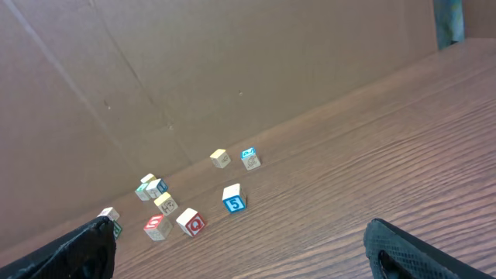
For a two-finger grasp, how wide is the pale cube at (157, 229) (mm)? 41 millimeters
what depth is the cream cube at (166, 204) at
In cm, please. 48.9 centimeters
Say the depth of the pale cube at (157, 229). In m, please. 0.422 meters
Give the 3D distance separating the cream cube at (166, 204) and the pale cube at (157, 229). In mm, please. 71 millimeters
